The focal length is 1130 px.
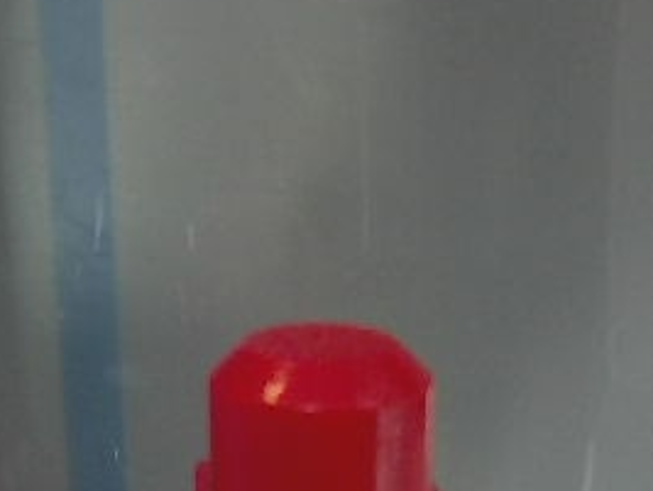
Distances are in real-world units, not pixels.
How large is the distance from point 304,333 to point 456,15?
6.8cm

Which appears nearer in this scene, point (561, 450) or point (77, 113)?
point (77, 113)

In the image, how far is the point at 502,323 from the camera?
19.6cm

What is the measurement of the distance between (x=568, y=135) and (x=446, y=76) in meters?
0.023

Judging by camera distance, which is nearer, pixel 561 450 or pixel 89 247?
pixel 89 247

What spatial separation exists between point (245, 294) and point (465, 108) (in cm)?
4.7

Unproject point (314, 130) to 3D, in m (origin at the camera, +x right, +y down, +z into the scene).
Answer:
(-0.002, -0.018, 0.184)

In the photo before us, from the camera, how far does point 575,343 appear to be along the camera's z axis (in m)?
0.199

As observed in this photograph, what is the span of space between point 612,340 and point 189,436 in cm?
7.5

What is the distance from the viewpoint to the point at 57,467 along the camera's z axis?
0.618 feet

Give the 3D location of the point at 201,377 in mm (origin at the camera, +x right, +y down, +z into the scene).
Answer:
(-21, 22, 189)

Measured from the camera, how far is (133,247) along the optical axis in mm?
183

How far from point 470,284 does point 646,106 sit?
40 millimetres

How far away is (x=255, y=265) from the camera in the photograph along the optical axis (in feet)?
0.614

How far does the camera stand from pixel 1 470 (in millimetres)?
187

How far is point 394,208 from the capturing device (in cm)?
18.9

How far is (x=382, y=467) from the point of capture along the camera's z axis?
12.8cm

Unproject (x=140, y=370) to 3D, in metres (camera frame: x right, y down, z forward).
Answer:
(-0.031, 0.021, 0.187)

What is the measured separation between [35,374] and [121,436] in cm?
1.8

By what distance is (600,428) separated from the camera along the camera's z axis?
20.3 cm
